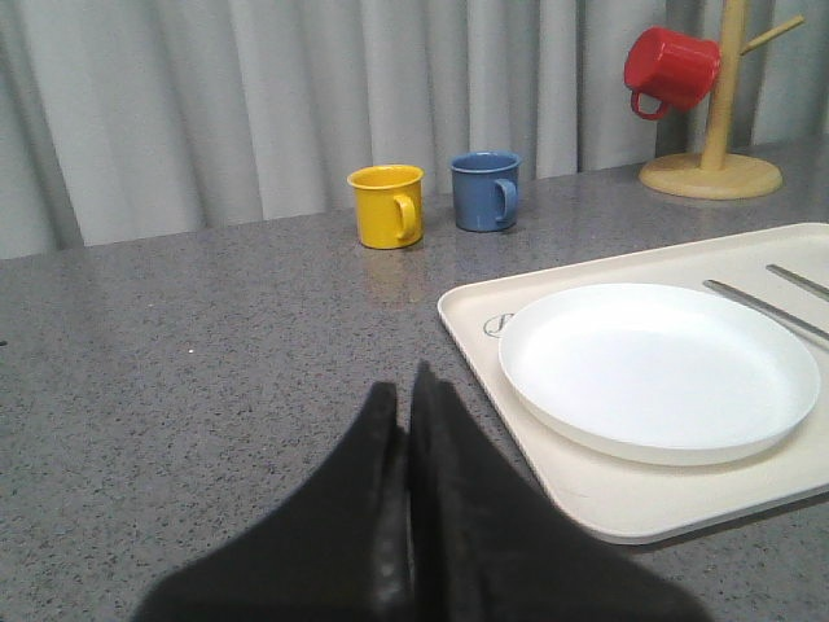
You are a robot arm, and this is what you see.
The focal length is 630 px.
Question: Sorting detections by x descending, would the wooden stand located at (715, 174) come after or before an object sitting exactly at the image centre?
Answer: before

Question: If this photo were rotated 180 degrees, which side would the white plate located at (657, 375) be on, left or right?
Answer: left

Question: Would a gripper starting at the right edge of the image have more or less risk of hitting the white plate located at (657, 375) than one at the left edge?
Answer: more

